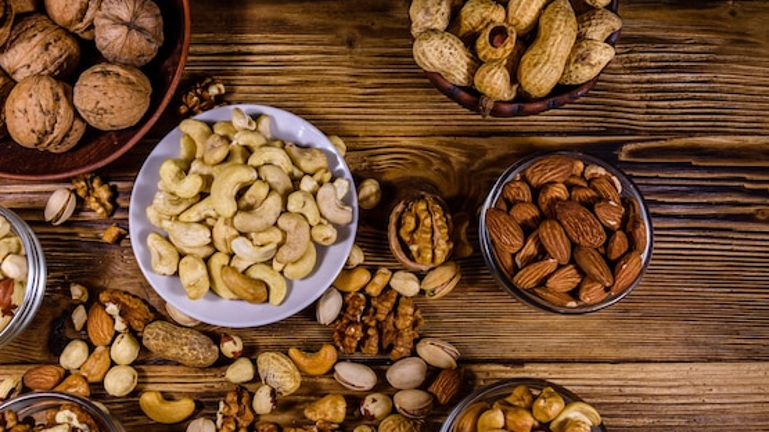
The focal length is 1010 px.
Query: Estimate the glass bowl of almonds at (566, 233)'s real width, not how big it looks in the image. Measure in centimetres. Format: JSON
Result: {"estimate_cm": 8.5}
Query: Need to know how long the cashew nut at (166, 407) is before moving on. Measure in centimetres. Format: JSON
Result: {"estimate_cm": 2.8}
Query: Would the white ceramic bowl at (211, 301) make it through a 6cm-wide passage? Format: JSON
Result: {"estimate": false}
Query: In the real world, how wide is the walnut in shell at (39, 49)? Measure in centimetres. Format: JSON
Result: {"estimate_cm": 3.8}
Query: Planning a pinch grasp: is the cashew nut at (166, 407) narrower than the 3cm finger gap? Format: JSON
Result: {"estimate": true}
